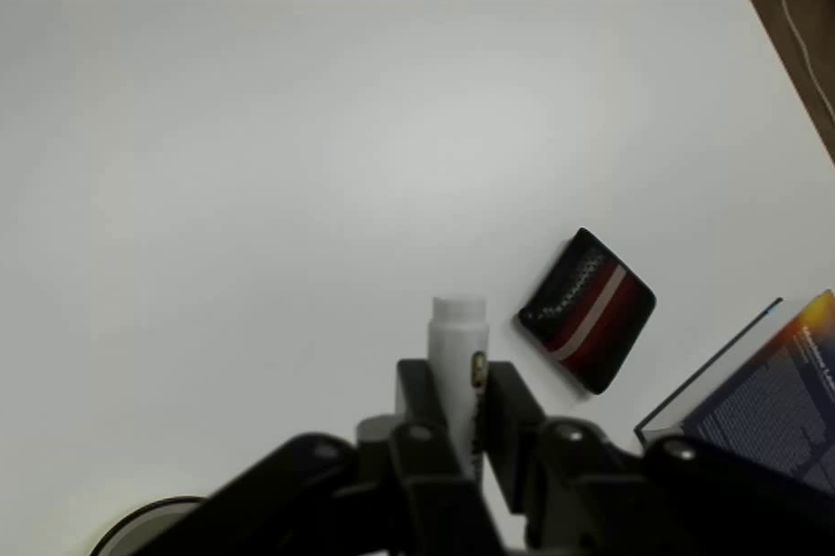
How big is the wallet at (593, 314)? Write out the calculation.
Real span ≈ 8.6 cm
Endpoints: (545, 278), (633, 344)
Apparent span = sqrt((633 - 545)^2 + (344 - 278)^2) = 110 px
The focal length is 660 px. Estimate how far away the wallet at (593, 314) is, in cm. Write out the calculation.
Distance = focal length * real span / apparent span = 660 * 8.6 / 110 = 51.6 cm
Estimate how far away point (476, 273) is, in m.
0.50
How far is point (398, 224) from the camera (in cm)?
48.4
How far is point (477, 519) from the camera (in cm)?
9.5
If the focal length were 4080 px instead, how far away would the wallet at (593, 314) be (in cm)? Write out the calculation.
Distance = focal length * real span / apparent span = 4080 * 8.6 / 110 = 319.0 cm
